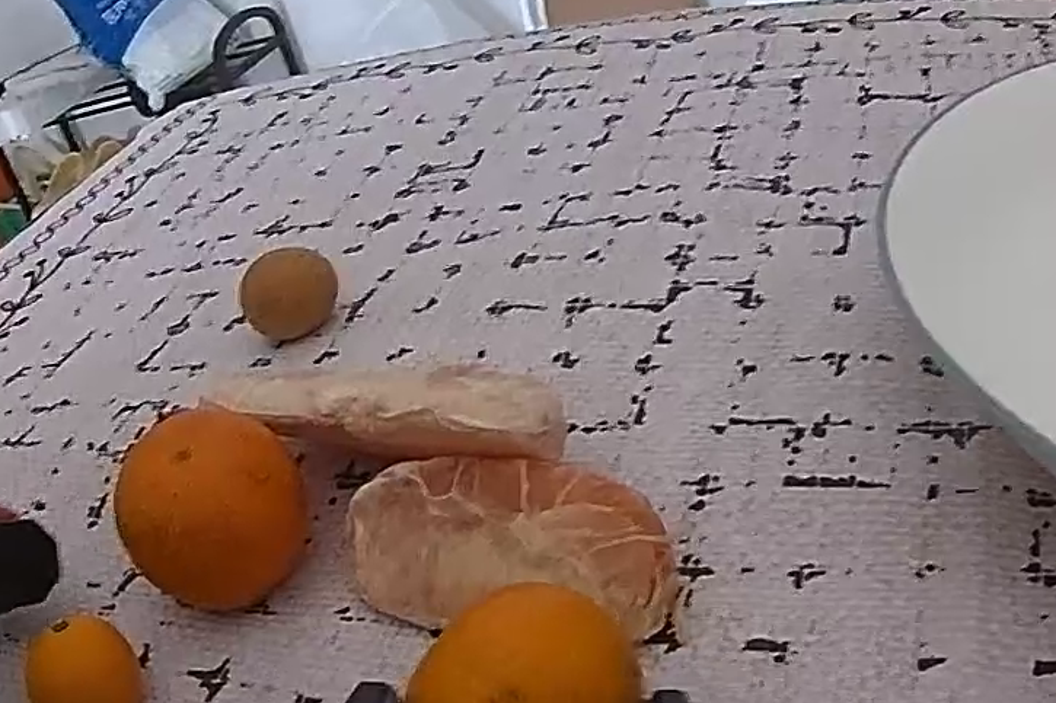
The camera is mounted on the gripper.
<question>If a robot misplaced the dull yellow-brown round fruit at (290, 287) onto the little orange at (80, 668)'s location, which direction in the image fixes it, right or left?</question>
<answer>right</answer>
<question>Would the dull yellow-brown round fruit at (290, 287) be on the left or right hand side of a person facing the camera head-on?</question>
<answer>right</answer>
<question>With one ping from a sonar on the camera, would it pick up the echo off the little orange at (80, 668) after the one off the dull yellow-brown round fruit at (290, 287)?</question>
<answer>no</answer>
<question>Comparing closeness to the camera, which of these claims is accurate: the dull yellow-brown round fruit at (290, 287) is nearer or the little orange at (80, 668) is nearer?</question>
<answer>the little orange is nearer</answer>
